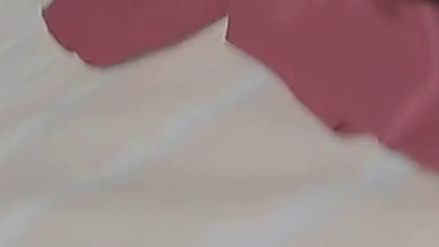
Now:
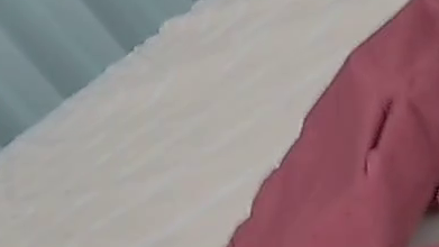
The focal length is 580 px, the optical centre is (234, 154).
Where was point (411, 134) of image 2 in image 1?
out of view
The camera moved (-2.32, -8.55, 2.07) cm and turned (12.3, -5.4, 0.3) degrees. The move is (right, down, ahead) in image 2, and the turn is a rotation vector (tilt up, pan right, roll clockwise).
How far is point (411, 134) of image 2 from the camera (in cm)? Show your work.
In image 1: out of view, so can't triangulate
Estimated depth ≈ 21.5 cm
